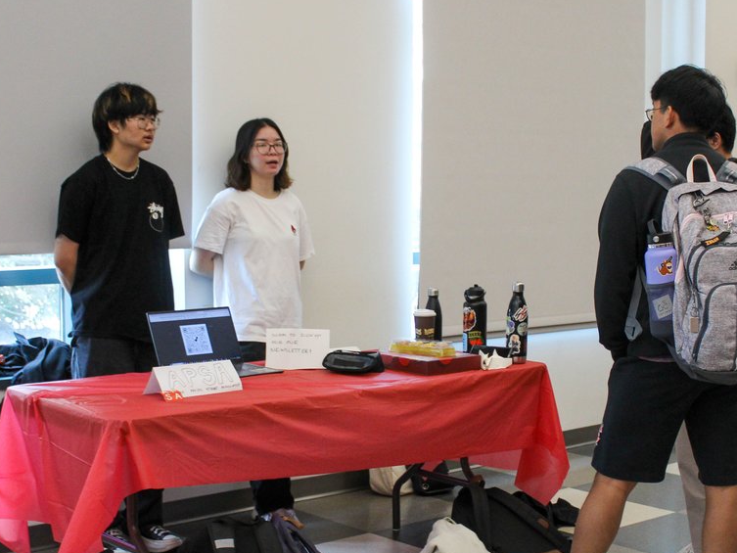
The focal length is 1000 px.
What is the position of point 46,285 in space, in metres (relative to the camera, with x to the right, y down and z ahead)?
(-1.12, 0.03, 3.44)

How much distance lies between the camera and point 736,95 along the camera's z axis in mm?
5295

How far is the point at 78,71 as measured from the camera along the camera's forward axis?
3254 mm

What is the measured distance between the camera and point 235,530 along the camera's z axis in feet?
8.37

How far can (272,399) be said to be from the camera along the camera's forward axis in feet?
8.27

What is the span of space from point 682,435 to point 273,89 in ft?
6.26

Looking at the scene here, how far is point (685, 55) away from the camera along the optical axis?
17.2 ft

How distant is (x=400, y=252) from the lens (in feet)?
13.7

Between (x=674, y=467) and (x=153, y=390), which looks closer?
(x=153, y=390)

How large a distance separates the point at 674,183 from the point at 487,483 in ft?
6.94

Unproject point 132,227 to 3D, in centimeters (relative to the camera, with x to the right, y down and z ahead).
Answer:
(-75, -16, 318)

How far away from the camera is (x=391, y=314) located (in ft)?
13.7

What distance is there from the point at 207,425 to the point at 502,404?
101 cm

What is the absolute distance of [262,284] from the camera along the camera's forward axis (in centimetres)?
347

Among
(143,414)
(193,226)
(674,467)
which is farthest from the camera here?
(674,467)

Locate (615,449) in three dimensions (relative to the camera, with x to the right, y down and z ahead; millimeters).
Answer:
(600, 421, 2428)

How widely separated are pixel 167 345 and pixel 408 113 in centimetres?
191

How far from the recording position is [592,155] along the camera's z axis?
4881 millimetres

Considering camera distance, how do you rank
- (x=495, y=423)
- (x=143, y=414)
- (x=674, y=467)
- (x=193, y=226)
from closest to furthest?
(x=143, y=414)
(x=495, y=423)
(x=193, y=226)
(x=674, y=467)

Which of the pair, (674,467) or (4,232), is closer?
(4,232)

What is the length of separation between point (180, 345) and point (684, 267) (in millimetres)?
1293

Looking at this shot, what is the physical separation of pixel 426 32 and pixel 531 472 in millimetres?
1930

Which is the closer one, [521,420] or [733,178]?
[733,178]
